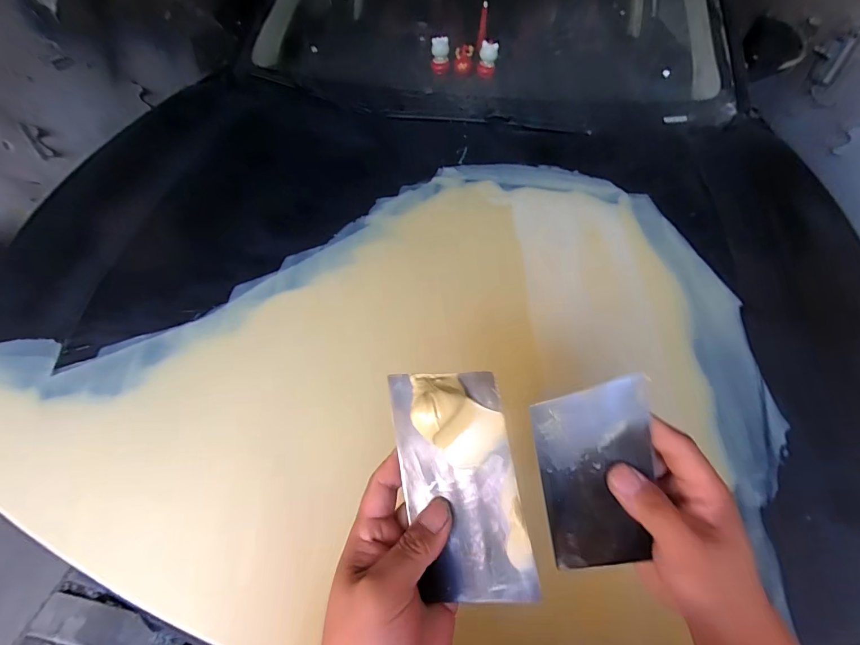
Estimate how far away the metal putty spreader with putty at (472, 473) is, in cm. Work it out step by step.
Edge pixels: (443, 374), (482, 603)
Physical size ≈ 14.0 cm
Size in the image = √((482 − 443)² + (603 − 374)²) = 232 px
Focal length ≈ 390 px
Distance = focal length × physical size / size in the image = 390 × 14.0 / 232 = 23.5 cm
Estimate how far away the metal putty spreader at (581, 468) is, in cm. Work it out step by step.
Edge pixels: (587, 388), (615, 565)
Physical size ≈ 11.9 cm
Size in the image = √((615 − 587)² + (565 − 388)²) = 179 px
Distance = focal length × physical size / size in the image = 390 × 11.9 / 179 = 25.9 cm
